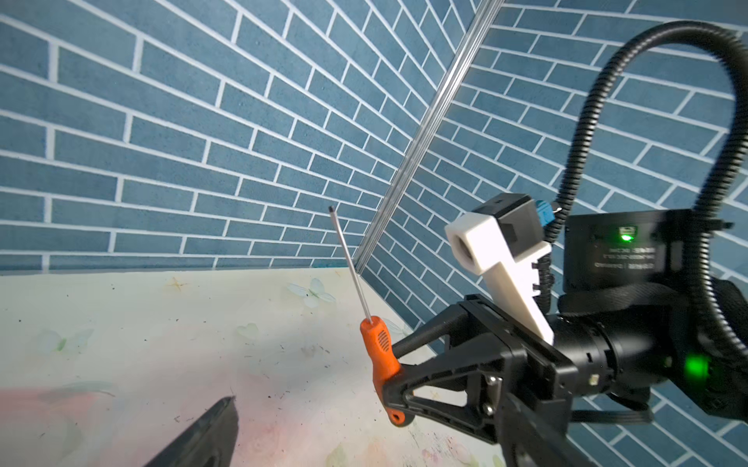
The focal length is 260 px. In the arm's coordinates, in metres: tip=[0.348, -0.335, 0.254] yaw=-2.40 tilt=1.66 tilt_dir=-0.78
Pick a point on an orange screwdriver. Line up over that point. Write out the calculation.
Orange screwdriver: at (378, 351)
Going straight down, the gripper lands: below the image
Offset right in the image ≈ 0.024 m
Offset up in the image ≈ 0.061 m
Image right, in the arm's axes = (cos(yaw), sin(yaw)) = (cos(-2.40), sin(-2.40)) = (-0.737, -0.675)
Image up, in the arm's axes = (-sin(yaw), cos(yaw)) = (0.675, -0.737)
Move = offset right × image right + offset up × image up = 0.024 × (-0.737, -0.675) + 0.061 × (0.675, -0.737) = (0.023, -0.061) m
Target = tip + move = (0.348, -0.335) + (0.023, -0.061) = (0.371, -0.396) m
Length of the move = √(0.023² + (-0.061)²) = 0.065 m
Already lined up (within 0.02 m)? 0.065 ≥ 0.02, so no
